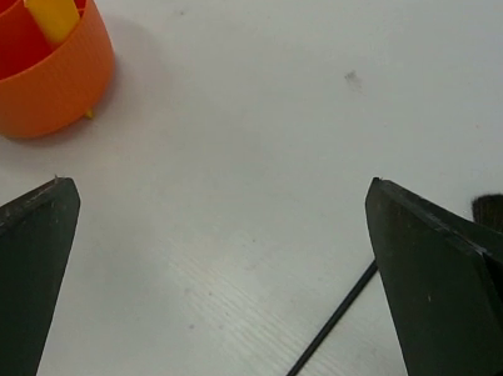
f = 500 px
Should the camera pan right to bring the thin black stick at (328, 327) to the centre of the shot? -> yes
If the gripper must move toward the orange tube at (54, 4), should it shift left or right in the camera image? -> left
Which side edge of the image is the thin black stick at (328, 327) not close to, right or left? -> left
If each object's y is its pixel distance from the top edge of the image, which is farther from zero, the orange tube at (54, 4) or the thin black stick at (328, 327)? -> the thin black stick
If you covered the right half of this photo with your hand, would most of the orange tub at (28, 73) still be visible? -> yes
